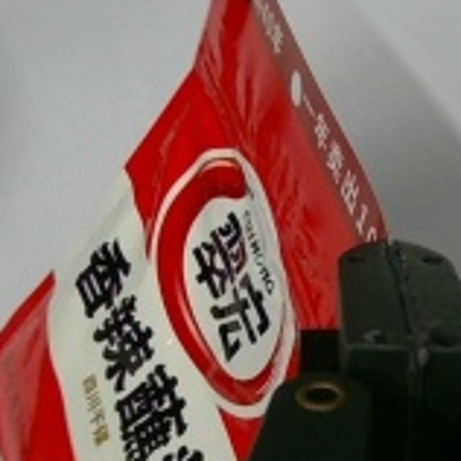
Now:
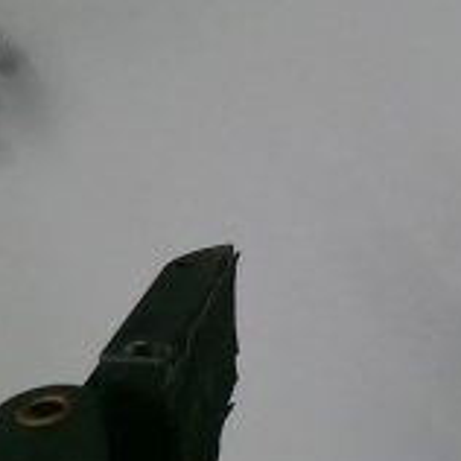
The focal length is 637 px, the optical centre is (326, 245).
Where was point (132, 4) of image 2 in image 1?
[105, 7]
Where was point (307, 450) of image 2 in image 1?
out of view
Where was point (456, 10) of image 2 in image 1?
out of view
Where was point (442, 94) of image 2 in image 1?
out of view
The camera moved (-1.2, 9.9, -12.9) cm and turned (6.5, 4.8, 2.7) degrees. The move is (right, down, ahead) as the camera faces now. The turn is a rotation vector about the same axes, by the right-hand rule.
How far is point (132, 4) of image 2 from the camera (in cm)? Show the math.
Same point in image 1: (105, 7)
Lens distortion: small
Corrected for the turn = (105, 7) rotated by (-6.5, -4.8, -2.7) degrees = (43, 92)
Shift in x = 43 - 132 = -89 px
Pixels from centre = 43 - 326 = -283 px
Depth = (focal length * move right - pixels from centre * move ahead) / shift = (637 * (-1.2) - (-283) * (-12.9)) / (-89) = (-764.4 - 3650.7) / (-89) = -4415.1 / (-89) = 49.6 cm
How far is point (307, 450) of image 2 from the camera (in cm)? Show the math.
Same point in image 1: out of view, so can't triangulate
Depth by eye ≈ 30.3 cm
